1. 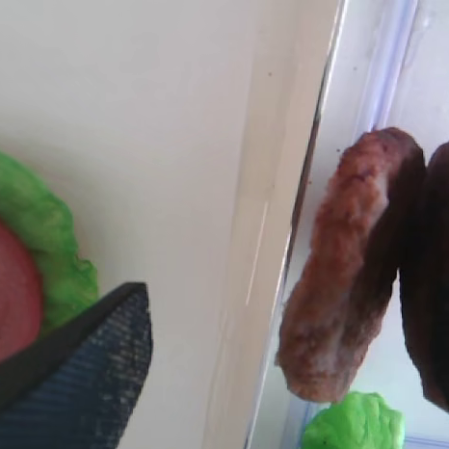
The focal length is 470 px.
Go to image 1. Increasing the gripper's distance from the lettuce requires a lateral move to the left.
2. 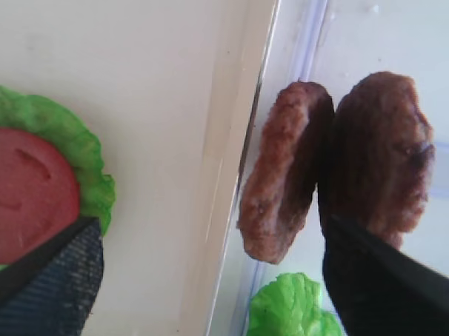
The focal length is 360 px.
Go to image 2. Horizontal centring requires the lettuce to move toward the right.
